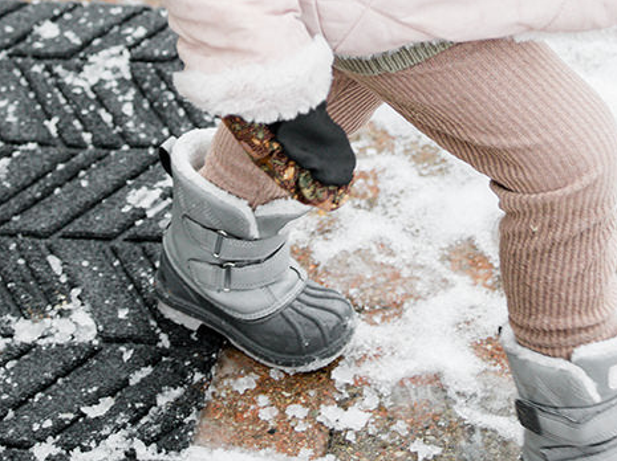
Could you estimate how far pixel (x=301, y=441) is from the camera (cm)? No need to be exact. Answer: 137 cm
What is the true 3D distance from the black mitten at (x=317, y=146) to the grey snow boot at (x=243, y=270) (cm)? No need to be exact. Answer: 31 cm
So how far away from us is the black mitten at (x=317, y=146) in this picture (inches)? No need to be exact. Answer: 43 in
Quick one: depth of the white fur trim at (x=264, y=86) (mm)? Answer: 1052 mm
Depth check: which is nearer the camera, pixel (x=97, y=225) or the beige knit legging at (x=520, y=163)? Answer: the beige knit legging at (x=520, y=163)
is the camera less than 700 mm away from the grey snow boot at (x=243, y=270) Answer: no
